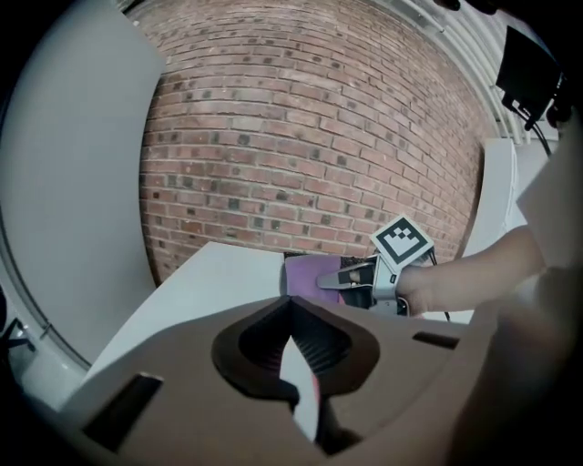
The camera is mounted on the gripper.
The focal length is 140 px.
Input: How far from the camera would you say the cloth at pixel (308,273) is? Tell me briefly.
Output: I'd say 10.3 inches.
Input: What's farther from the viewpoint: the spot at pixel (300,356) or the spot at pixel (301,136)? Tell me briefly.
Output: The farther one is the spot at pixel (301,136).
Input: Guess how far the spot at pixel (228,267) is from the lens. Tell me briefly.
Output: Estimated at 15.8 inches.
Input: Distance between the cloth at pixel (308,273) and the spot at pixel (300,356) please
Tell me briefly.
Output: Best guess: 6.2 inches.
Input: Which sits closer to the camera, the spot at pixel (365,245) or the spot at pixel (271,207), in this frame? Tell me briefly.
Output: Should be the spot at pixel (271,207).
